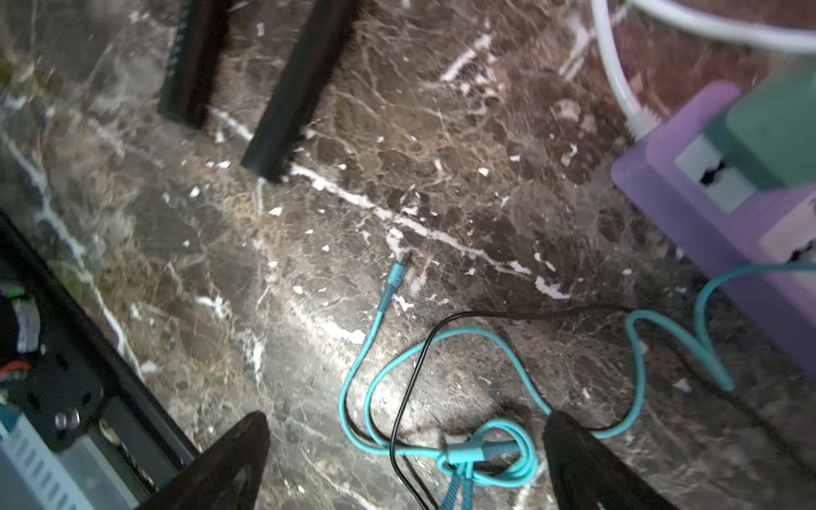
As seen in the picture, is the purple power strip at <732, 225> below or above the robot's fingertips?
Above
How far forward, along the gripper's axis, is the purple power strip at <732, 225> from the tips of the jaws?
2.6in
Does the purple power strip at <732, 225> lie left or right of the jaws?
Right
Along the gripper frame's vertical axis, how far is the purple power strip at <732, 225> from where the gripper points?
Up 1.7in
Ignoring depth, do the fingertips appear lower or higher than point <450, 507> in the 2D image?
Higher
